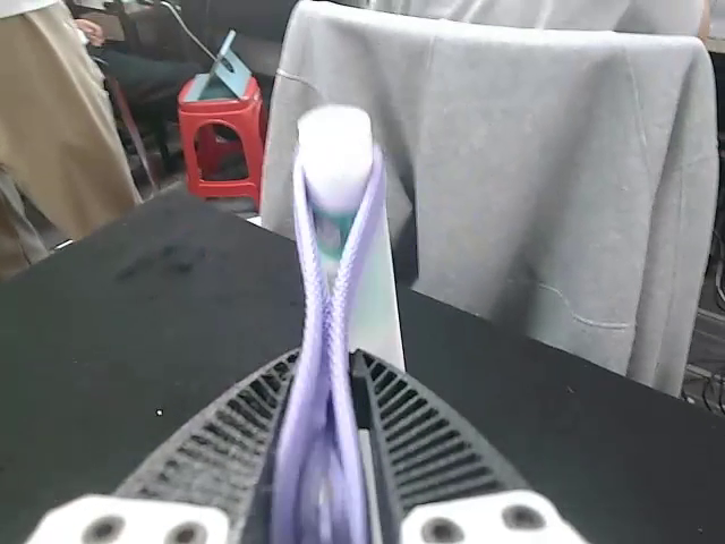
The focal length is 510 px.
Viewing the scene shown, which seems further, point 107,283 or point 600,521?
point 107,283

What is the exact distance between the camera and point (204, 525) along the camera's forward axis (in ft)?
0.24

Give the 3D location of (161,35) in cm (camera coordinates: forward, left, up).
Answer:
(193.4, 73.6, 86.6)

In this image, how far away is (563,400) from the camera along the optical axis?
471mm

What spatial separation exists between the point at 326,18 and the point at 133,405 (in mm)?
466

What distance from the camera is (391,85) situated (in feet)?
1.95

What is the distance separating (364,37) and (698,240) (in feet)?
1.36

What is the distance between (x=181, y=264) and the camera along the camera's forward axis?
664mm

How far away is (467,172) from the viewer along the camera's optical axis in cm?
60.3

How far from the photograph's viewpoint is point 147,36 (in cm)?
193.3

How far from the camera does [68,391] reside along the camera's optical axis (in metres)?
0.52

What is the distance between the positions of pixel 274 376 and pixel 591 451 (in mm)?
404

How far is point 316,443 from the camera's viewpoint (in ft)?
0.36

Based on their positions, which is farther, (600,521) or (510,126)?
(510,126)

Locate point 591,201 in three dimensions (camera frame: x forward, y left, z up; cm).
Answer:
(55.3, -25.4, 6.9)

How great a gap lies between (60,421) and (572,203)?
0.57 metres

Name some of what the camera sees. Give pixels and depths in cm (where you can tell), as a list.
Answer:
- red stool (222, 119)
- grey cloth (510, 147): 56.7 cm
